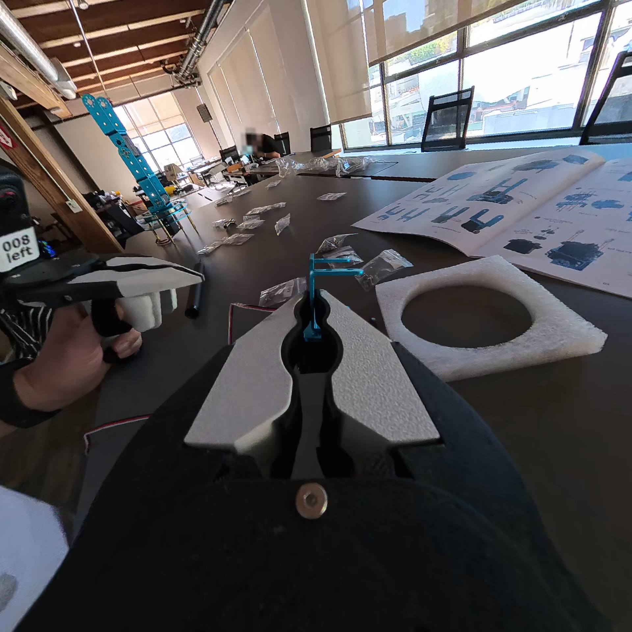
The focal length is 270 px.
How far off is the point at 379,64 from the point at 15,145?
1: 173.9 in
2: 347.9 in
1
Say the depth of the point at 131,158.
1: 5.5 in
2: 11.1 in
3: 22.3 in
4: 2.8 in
3
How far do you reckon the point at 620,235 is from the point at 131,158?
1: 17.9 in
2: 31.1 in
2
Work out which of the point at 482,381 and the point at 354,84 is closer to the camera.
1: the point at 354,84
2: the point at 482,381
2
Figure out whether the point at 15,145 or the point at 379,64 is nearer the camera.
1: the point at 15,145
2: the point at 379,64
1
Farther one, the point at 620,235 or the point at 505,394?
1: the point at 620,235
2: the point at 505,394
1
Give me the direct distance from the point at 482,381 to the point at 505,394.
0.5 in.
